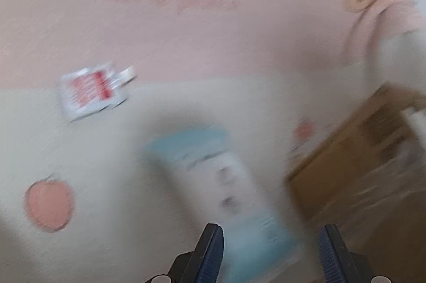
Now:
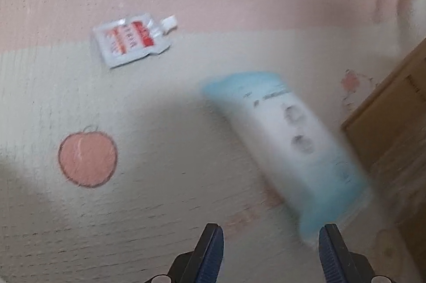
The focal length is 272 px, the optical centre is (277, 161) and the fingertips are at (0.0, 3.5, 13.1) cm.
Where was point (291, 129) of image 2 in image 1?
[221, 191]
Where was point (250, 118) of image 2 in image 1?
[183, 180]
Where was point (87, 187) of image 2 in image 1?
[47, 231]
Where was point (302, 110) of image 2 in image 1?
[236, 171]
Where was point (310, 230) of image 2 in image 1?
[233, 282]
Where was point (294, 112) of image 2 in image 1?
[226, 174]
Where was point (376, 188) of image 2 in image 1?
[310, 242]
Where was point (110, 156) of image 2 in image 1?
[67, 205]
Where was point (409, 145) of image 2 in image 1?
[342, 206]
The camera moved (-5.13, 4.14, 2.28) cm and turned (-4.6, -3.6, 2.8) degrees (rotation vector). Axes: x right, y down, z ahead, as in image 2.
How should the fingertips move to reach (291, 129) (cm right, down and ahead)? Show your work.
In image 1: (221, 191)
Lens distortion: small
Without the rotation = (221, 191) rotated by (4.6, 3.6, -2.8) degrees = (240, 171)
Shift in x = 240 - 291 = -51 px
Pixels from centre = 240 - 277 = -37 px
Depth = (focal length * move right - pixels from centre * move ahead) / shift = (272 * (-5.13) - (-37) * 2.28) / (-51) = (-1395.36 - (-84.36)) / (-51) = -1311 / (-51) = 25.7 cm
Right of the camera = (x - centre x) * depth / focal length = (291 - 277) * 25.7 / 272 = 1.3 cm
Down from the camera = (y - centre y) * depth / focal length = (129 - 161) * 25.7 / 272 = -3.0 cm
Offset = (right, down, depth) - fingertips = (1.3, -3.0, 25.7) - (0.0, 3.5, 13.1) = (1.3, -6.5, 12.6) cm
Is that point where the fingertips would close? no
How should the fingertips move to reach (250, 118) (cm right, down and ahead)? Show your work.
In image 1: (183, 180)
Lens distortion: small
Without the rotation = (183, 180) rotated by (4.6, 3.6, -2.8) degrees = (202, 162)
Shift in x = 202 - 250 = -48 px
Pixels from centre = 202 - 277 = -75 px
Depth = (focal length * move right - pixels from centre * move ahead) / shift = (272 * (-5.13) - (-75) * 2.28) / (-48) = (-1395.36 - (-171)) / (-48) = -1224.36 / (-48) = 25.5 cm
Right of the camera = (x - centre x) * depth / focal length = (250 - 277) * 25.5 / 272 = -2.5 cm
Down from the camera = (y - centre y) * depth / focal length = (118 - 161) * 25.5 / 272 = -4.0 cm
Offset = (right, down, depth) - fingertips = (-2.5, -4.0, 25.5) - (0.0, 3.5, 13.1) = (-2.5, -7.5, 12.4) cm
Is that point where the fingertips would close? no
